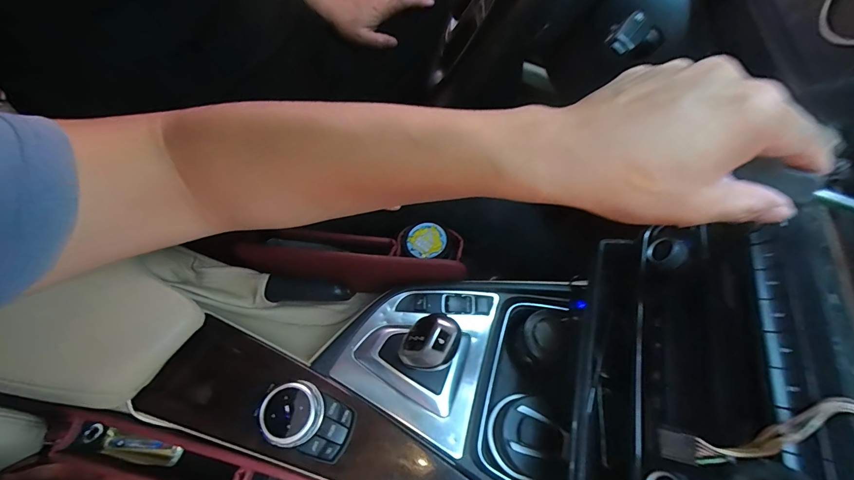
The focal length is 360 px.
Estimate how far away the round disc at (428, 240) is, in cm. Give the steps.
Edge pixels: (403, 240), (447, 240)
Actual size ≈ 5.5 cm
Size in the image = 447 - 403 = 44 px
Depth = focal length × actual size / size in the image = 360 × 5.5 / 44 = 45.0 cm
